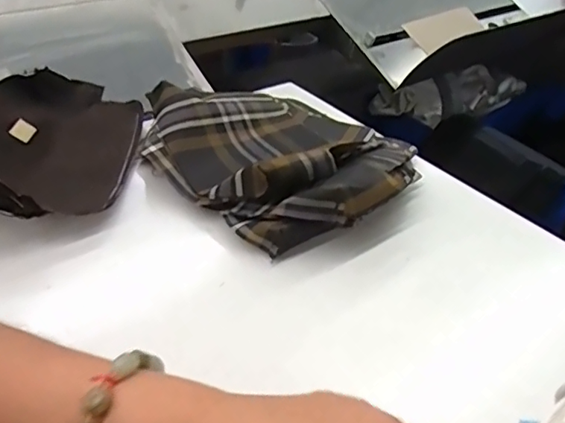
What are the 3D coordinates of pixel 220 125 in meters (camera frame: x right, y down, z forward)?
(-0.067, -0.093, 0.550)

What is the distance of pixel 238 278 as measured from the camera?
1.381ft

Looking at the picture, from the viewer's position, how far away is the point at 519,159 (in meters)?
1.038

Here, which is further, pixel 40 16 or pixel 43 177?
pixel 40 16

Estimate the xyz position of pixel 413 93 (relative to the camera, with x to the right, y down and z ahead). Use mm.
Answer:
(346, -312, 1344)

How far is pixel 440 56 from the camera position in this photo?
0.937 metres

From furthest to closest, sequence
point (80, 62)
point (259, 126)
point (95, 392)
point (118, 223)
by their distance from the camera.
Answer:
point (80, 62) → point (259, 126) → point (118, 223) → point (95, 392)

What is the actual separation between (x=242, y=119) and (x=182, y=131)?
7.6cm

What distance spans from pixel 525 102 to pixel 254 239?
4.158ft

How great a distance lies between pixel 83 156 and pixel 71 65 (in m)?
0.366

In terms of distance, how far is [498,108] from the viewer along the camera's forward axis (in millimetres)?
1309

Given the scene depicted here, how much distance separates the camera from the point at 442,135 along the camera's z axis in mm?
1196

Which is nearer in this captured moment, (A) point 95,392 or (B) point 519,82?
(A) point 95,392

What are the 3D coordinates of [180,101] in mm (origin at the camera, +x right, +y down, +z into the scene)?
(-109, -117, 541)

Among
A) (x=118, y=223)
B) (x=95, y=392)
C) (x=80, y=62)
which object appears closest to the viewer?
(x=95, y=392)

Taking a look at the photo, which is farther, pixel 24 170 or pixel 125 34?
pixel 125 34

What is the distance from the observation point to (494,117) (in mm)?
1265

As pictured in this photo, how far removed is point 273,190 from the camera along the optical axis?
17.80 inches

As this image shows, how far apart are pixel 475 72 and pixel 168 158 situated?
123.2 centimetres

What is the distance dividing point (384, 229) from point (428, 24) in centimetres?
78.7

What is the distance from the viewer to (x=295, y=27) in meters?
1.029

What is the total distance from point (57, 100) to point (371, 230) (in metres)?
0.398

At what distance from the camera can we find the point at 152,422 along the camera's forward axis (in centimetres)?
20.2
